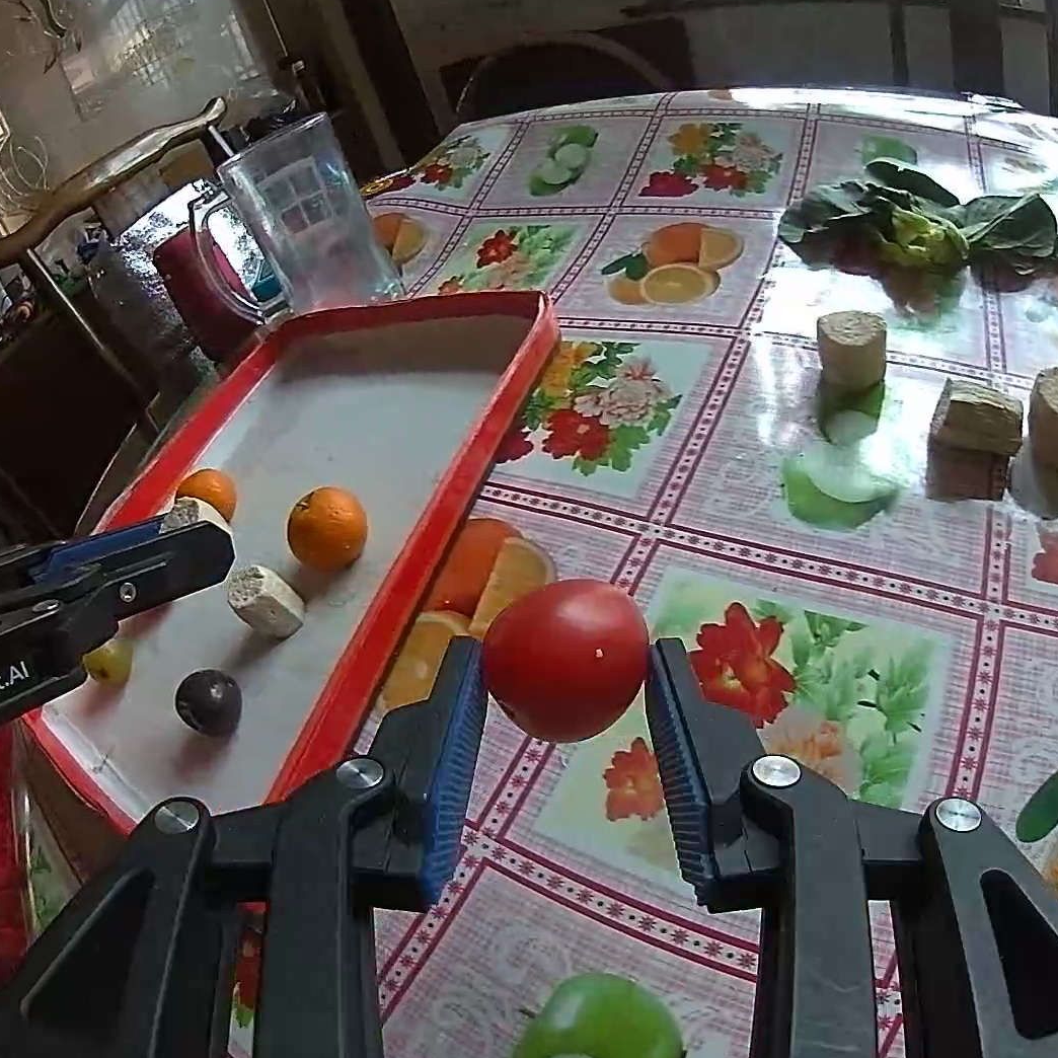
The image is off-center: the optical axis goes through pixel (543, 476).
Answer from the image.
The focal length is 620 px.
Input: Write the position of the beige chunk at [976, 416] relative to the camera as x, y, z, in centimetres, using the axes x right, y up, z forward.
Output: (15.0, 2.8, 18.9)
